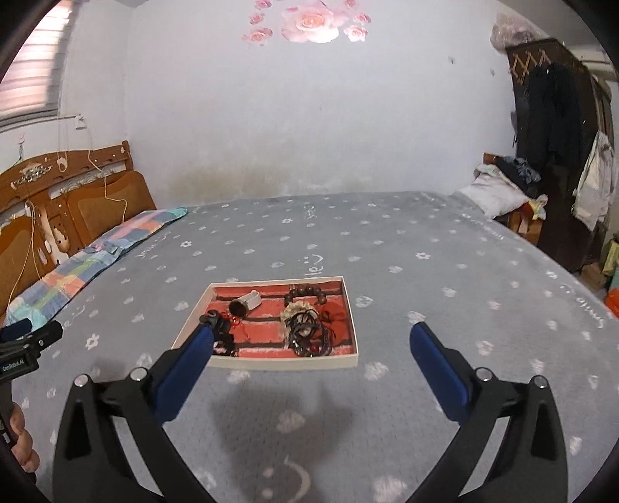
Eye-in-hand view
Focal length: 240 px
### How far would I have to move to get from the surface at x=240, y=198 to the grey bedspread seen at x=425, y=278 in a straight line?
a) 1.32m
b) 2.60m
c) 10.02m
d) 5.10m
a

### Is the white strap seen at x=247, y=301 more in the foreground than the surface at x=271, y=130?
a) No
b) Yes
b

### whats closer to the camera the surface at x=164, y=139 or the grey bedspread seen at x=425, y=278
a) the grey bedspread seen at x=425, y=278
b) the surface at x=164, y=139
a

